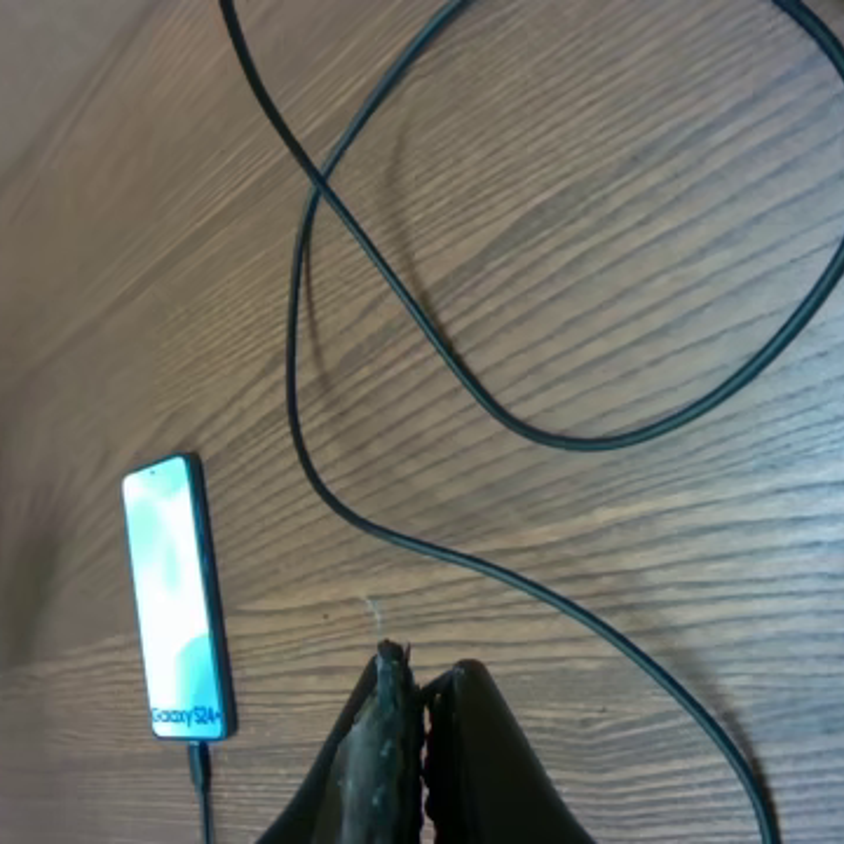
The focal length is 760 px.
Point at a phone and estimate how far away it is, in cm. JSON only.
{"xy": [184, 648], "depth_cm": 42.5}
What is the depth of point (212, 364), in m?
0.423
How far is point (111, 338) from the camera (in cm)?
49.3
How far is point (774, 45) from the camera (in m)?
0.242
